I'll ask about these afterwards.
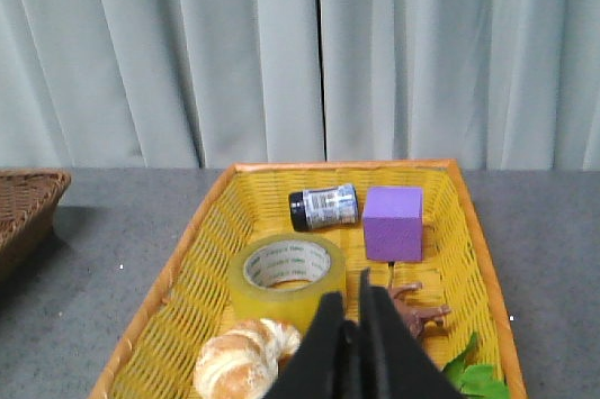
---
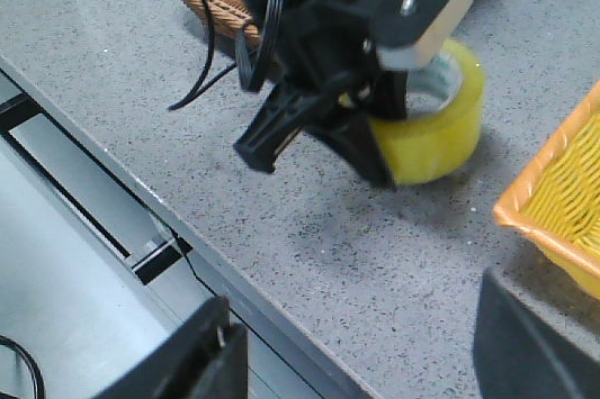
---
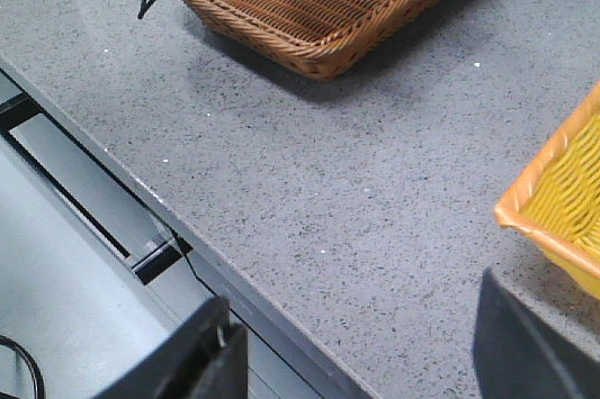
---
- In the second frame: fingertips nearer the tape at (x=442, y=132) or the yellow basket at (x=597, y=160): tape
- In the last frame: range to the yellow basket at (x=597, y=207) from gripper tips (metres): 0.30
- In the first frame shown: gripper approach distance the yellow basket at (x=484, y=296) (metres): 0.30
